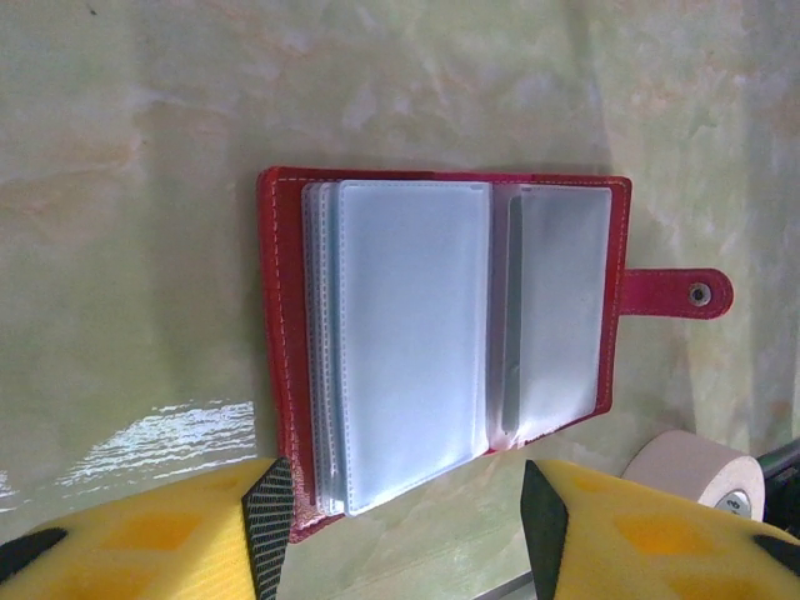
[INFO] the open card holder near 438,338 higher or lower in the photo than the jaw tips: higher
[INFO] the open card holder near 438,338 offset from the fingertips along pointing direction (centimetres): 5.7
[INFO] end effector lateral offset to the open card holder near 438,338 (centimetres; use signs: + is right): 0.9
